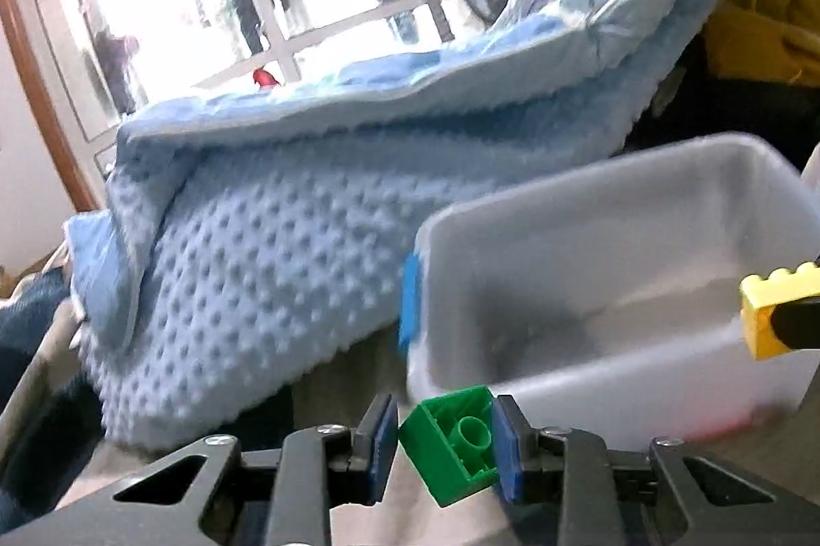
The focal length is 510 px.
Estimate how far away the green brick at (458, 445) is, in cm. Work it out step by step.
Physical size ≈ 3.0 cm
Endpoints: (436, 397), (479, 491)
Apparent size = √((479 - 436)² + (491 - 397)²) = 103 px
Depth = focal length × physical size / apparent size = 510 × 3.0 / 103 = 14.9 cm
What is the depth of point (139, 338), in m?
0.365
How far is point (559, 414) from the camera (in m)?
0.273
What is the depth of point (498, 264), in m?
0.408
